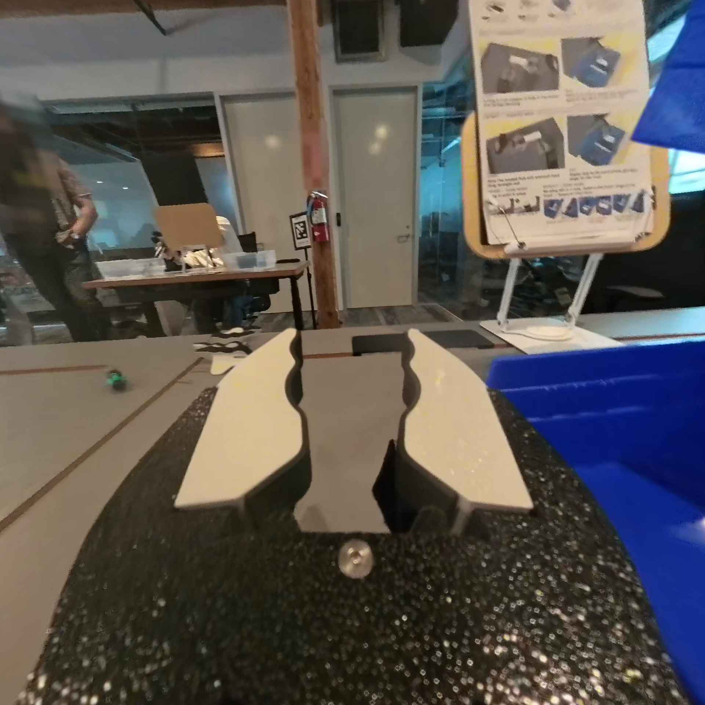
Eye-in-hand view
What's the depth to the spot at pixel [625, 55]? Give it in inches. Approx. 18.4 inches.
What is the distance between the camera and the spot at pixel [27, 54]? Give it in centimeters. Approx. 297.1 centimeters.
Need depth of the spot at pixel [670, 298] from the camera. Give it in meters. Approx. 1.105 meters.
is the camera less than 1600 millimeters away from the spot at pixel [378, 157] No.
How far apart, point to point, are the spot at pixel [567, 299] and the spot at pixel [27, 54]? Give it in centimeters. Approx. 605.4 centimeters.
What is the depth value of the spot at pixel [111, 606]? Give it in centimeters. Approx. 4.7 centimeters.
